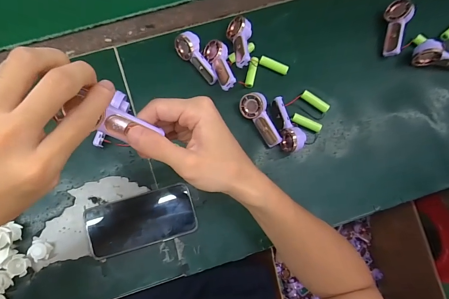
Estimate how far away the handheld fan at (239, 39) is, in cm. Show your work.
Edges: (242, 15), (238, 67)
Real size ≈ 8.5 cm
Apparent size = √((242 − 238)² + (67 − 15)²) = 52 px
Focal length ≈ 280 px
Distance from the camera = focal length × real size / apparent size = 280 × 8.5 / 52 = 45.8 cm
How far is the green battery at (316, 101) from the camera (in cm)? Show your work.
Edges: (302, 93), (328, 110)
Real size ≈ 5.3 cm
Apparent size = √((328 − 302)² + (110 − 93)²) = 31 px
Distance from the camera = focal length × real size / apparent size = 280 × 5.3 / 31 = 47.9 cm
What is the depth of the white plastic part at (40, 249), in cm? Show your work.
Edges: (45, 240), (34, 262)
Real size ≈ 3.7 cm
Apparent size = √((45 − 34)² + (262 − 240)²) = 25 px
Distance from the camera = focal length × real size / apparent size = 280 × 3.7 / 25 = 41.4 cm
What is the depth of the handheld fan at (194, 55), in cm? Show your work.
Edges: (185, 31), (211, 85)
Real size ≈ 9.7 cm
Apparent size = √((211 − 185)² + (85 − 31)²) = 60 px
Distance from the camera = focal length × real size / apparent size = 280 × 9.7 / 60 = 45.3 cm
